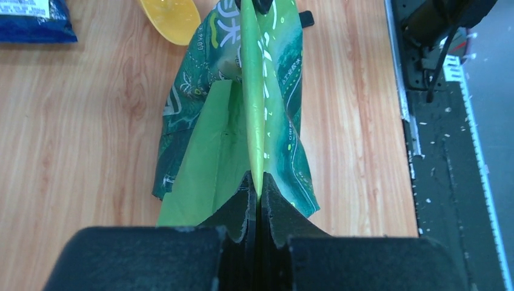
Is the part of the blue bag seen at [34, 19] lost if only the left half of the frame is kept? No.
If the image were cropped to keep only x < width / 2, would the yellow scoop seen at [172, 14] be cut out? No.
On which side of the yellow scoop seen at [172, 14], left or right as the camera sees it, should a brace go so it doesn't tip when the gripper pushes it sideways? Left.
